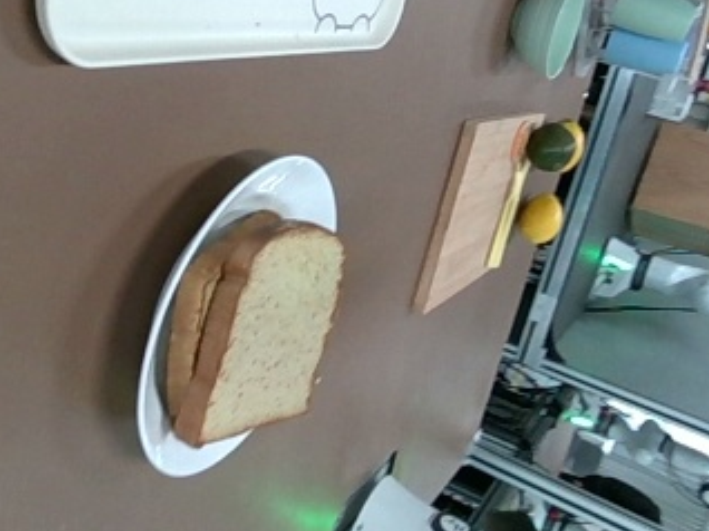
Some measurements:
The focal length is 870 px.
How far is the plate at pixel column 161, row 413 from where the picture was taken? 53.8 cm
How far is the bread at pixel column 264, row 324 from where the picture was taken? 53.1 cm
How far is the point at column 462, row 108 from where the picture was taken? 95.3 cm
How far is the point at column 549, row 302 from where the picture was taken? 234.5 cm
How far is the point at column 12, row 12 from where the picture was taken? 34.0 cm
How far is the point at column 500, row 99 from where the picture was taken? 107.7 cm
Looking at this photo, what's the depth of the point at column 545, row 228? 140.1 cm
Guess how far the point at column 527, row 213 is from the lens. 137.6 cm
